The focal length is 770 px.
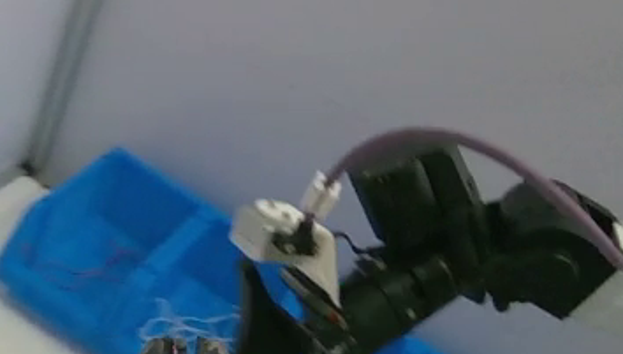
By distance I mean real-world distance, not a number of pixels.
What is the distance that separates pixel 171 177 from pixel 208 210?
89 millimetres

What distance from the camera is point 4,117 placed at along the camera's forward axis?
3.047 feet

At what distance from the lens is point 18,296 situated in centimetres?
84.8

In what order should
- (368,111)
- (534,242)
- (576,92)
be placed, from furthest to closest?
1. (368,111)
2. (576,92)
3. (534,242)

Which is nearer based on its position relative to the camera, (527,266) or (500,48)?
(527,266)

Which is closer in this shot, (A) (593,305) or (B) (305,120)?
(A) (593,305)

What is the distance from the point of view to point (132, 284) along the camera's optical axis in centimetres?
81.5

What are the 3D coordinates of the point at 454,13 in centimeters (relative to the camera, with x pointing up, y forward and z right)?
(16.7, 83.2, 14.4)

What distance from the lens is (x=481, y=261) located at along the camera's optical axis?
0.501m

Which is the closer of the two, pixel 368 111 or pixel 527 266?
pixel 527 266

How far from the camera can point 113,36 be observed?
3.162ft

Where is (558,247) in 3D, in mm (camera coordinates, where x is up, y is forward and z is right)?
(-44, 487, 149)

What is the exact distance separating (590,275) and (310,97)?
0.489m

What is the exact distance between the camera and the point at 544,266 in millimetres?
491

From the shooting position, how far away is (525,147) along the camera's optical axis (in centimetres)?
86.8

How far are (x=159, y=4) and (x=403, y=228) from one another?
1.760 feet

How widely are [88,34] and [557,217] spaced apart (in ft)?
2.243

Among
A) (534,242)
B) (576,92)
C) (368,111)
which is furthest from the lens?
(368,111)

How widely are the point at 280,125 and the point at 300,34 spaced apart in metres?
0.115

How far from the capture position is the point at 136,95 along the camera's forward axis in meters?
0.991

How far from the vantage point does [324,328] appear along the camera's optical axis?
0.478m

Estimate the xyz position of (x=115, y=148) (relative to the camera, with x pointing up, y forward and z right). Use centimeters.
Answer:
(3.9, 99.2, -25.9)

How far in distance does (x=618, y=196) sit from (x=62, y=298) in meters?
0.608
